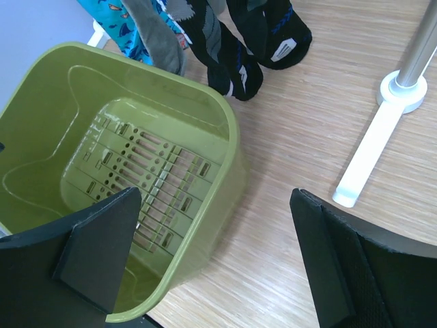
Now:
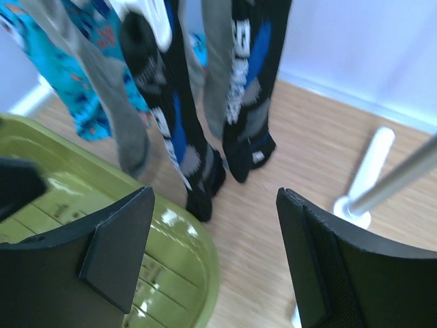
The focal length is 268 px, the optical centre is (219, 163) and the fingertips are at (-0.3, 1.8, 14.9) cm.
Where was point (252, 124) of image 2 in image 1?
out of view
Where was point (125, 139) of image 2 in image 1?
[156, 44]
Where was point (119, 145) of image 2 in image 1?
[150, 49]
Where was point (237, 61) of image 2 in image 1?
out of view
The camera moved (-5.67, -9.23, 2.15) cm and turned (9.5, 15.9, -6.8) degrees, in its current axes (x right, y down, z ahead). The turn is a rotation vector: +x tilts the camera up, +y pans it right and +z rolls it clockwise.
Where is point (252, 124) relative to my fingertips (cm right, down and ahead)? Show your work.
Match in image 1: out of view, so can't triangulate
Depth by eye ≈ 27.2 cm
Right of the camera = (x − centre x) × depth ÷ focal length = (252 − 219) × 27.2 ÷ 268 = 3.3 cm
Down from the camera = (y − centre y) × depth ÷ focal length = (124 − 163) × 27.2 ÷ 268 = -4.0 cm
Offset = (right, down, depth) − fingertips = (3.3, -4.0, 27.2) − (-0.3, 1.8, 14.9) = (3.6, -5.8, 12.3) cm
Between the fingers? no
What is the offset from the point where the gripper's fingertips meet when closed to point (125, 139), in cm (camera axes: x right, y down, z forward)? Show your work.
Match in image 1: (156, 44)
Lens distortion: small
Corrected for the turn = (156, 44) rotated by (-9.5, -15.9, 6.8) degrees = (90, 74)
Disparity in y = 74 − 139 = -65 px
Pixels from centre = 74 − 163 = -89 px
Depth = (focal length × move down − pixels from centre × move ahead) ÷ disparity = (268 × (-9.23) − (-89) × 2.15) ÷ (-65) = (-2473.64 − (-191.35)) ÷ (-65) = -2282.29 ÷ (-65) = 35.1 cm
Right of the camera = (x − centre x) × depth ÷ focal length = (125 − 219) × 35.1 ÷ 268 = -12.3 cm
Down from the camera = (y − centre y) × depth ÷ focal length = (139 − 163) × 35.1 ÷ 268 = -3.1 cm
Offset = (right, down, depth) − fingertips = (-12.3, -3.1, 35.1) − (-0.3, 1.8, 14.9) = (-12.0, -4.9, 20.2) cm
Between the fingers? no
